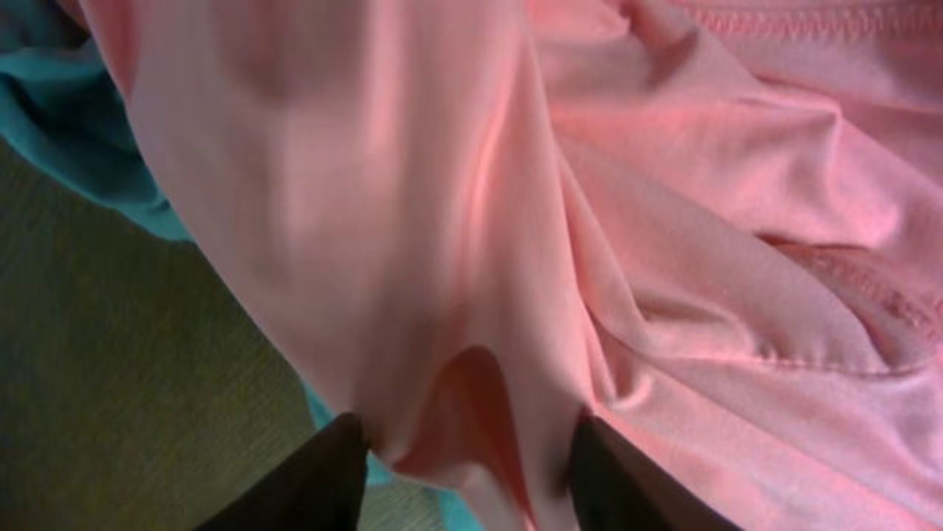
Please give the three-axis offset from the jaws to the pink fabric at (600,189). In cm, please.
Right: 2.7 cm, up: 4.5 cm, forward: 2.1 cm
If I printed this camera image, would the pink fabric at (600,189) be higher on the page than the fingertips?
Yes
